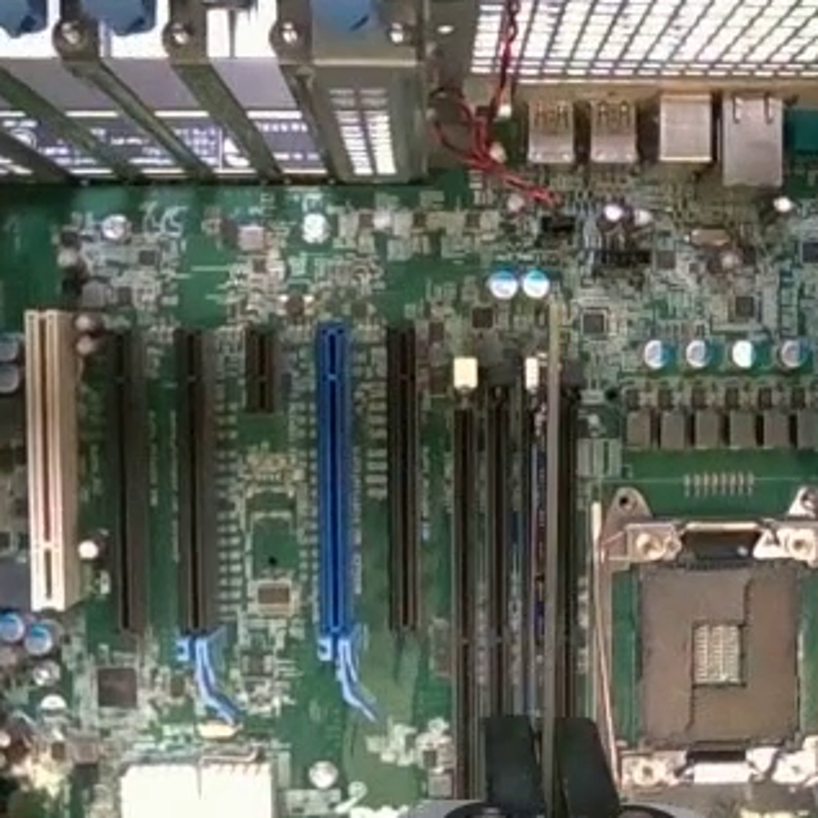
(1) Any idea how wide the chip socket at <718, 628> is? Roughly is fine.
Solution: It's about 5 centimeters across.
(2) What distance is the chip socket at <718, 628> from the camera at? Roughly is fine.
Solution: The depth is 31 centimeters.
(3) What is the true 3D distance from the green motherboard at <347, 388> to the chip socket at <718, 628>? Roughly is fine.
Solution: Best guess: 13 centimeters.
